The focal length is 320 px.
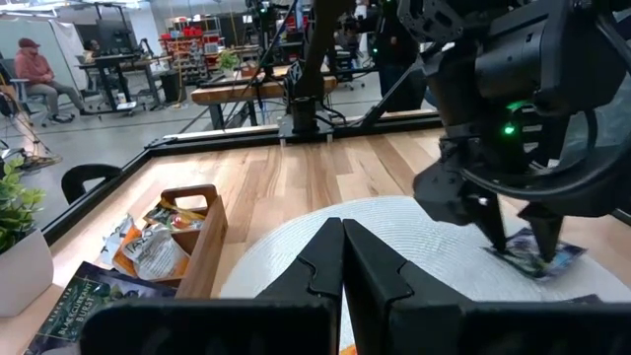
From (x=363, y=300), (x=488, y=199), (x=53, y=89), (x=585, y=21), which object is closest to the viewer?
(x=363, y=300)

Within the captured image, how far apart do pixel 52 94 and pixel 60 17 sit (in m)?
0.913

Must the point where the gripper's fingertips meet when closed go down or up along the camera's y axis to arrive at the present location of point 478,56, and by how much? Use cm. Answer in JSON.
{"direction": "up", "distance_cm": 11.4}

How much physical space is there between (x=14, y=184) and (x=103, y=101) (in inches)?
190.63

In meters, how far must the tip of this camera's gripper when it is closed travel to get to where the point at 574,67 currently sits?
0.190

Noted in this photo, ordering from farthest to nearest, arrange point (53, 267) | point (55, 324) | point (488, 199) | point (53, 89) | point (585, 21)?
1. point (53, 89)
2. point (53, 267)
3. point (488, 199)
4. point (55, 324)
5. point (585, 21)

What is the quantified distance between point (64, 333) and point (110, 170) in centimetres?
50.4

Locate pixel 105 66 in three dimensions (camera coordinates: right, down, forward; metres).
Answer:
(-2.703, -1.459, 4.027)

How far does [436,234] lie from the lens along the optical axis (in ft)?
1.234

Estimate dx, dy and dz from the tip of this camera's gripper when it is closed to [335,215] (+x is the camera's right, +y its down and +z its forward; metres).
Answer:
(0.014, 0.028, 0.328)

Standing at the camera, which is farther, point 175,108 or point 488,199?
point 175,108

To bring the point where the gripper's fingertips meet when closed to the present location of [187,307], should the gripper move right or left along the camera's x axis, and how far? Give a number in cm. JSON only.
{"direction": "left", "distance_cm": 2.4}

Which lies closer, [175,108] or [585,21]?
[585,21]

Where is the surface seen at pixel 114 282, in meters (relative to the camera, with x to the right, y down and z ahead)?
(-0.173, 0.086, 0.269)

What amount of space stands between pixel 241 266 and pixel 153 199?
0.904 feet

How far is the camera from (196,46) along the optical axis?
408.3cm

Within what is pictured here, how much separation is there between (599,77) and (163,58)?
4719mm

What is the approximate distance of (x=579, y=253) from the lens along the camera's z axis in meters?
0.320

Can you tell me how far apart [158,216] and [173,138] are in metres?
0.524

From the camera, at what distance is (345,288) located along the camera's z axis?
9.0 centimetres

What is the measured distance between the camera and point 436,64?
261mm

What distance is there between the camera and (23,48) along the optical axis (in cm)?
362.9

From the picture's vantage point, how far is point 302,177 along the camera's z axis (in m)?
0.569

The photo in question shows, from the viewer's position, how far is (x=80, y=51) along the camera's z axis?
3.976 metres

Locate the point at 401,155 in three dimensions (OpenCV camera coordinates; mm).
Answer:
(163, -50, 620)

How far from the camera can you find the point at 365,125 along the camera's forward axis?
2.470 feet
